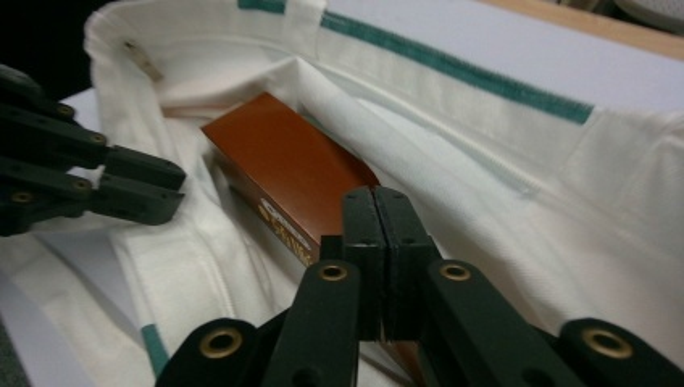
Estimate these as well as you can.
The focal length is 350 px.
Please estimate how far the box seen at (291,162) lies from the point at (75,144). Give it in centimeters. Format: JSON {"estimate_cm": 10.8}
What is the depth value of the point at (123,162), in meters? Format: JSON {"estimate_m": 0.180}
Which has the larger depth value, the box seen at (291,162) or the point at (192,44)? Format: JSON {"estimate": "point at (192,44)"}
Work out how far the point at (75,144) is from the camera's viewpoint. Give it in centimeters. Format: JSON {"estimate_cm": 17.3}
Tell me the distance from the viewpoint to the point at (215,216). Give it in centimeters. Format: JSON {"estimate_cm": 19.1}
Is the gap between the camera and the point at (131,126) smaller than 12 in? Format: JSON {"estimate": true}
